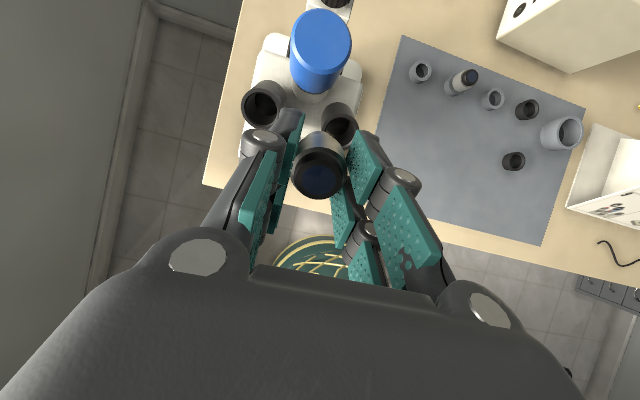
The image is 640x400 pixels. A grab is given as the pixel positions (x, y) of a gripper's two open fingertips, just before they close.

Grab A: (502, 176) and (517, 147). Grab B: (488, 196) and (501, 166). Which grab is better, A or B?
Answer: A

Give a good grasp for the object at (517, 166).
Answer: [[510, 146], [510, 175]]

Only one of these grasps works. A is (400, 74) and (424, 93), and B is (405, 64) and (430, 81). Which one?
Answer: B

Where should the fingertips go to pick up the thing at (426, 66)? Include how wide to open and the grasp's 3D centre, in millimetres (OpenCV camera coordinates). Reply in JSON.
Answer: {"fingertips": [[409, 59], [426, 88]], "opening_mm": 60, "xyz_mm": [182, -233, 432]}

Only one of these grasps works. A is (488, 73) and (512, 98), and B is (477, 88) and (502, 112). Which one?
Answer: B

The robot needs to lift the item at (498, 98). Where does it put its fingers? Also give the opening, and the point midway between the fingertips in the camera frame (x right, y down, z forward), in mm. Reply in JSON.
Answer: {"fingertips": [[486, 84], [493, 115]], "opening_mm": 62, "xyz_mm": [334, -196, 459]}

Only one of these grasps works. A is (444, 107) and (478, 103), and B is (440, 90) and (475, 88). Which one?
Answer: B

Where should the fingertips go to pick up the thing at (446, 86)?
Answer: [[451, 70], [462, 98]]

